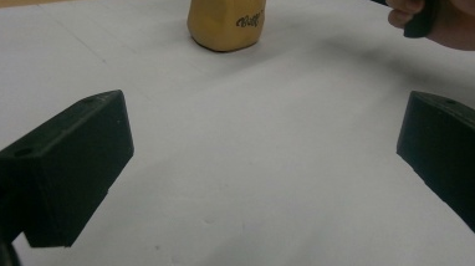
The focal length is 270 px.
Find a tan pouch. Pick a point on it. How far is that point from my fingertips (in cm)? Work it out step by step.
Where the fingertips would meet: at (263, 105), depth ≈ 10.8 cm
Tan pouch: at (228, 0), depth ≈ 25.2 cm
Ahead = object depth - fingertip depth = 25.2 - 10.8 = 14.4 cm
Right of the fingertips ≈ -2.7 cm
Down from the fingertips ≈ -10.5 cm
Distance = sqrt(ahead^2 + right^2 + down^2) = sqrt(14.4^2 + (-2.7)^2 + (-10.5)^2) = 18.0 cm
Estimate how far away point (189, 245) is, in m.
0.131
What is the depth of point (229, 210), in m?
0.149
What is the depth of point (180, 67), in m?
0.253
